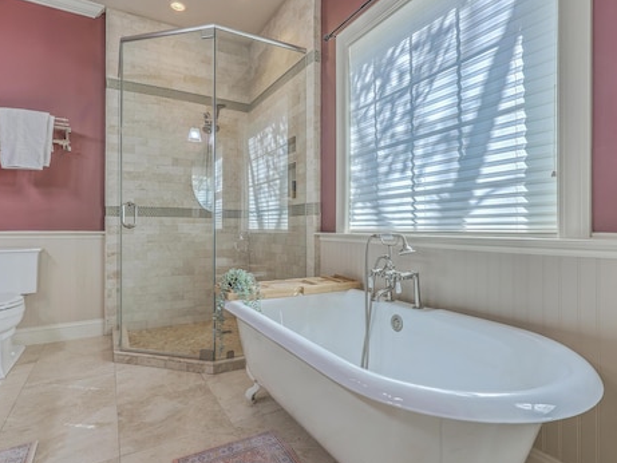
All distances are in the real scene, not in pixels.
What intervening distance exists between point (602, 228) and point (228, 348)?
80.9 inches

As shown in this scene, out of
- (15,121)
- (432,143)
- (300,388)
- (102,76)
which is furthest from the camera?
(102,76)

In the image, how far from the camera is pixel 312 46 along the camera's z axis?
8.48 feet

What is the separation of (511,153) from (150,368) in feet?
7.87

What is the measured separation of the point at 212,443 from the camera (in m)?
1.53

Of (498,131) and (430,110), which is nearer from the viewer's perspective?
(498,131)

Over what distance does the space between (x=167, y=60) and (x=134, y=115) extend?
0.53m

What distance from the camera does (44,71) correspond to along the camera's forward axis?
282cm

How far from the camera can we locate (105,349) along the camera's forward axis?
2.67m

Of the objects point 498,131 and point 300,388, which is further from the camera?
point 498,131

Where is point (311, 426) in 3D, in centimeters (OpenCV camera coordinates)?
(1, 70, 128)

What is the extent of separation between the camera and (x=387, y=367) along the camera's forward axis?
65.2 inches

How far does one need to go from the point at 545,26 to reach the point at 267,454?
6.59 feet

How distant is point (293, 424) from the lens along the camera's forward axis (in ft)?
5.53

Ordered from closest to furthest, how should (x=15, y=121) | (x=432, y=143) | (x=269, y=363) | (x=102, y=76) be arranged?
(x=269, y=363) < (x=432, y=143) < (x=15, y=121) < (x=102, y=76)

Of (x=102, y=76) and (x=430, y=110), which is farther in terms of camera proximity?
(x=102, y=76)

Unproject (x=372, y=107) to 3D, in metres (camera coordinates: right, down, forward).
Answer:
(0.40, -0.77, 2.21)

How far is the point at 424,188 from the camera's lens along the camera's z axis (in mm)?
1875

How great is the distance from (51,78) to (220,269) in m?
2.06

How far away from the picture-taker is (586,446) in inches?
46.3

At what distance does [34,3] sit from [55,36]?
266 mm

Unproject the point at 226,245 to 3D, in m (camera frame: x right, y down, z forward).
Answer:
(-0.65, 0.11, 2.81)

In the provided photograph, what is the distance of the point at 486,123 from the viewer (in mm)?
1575
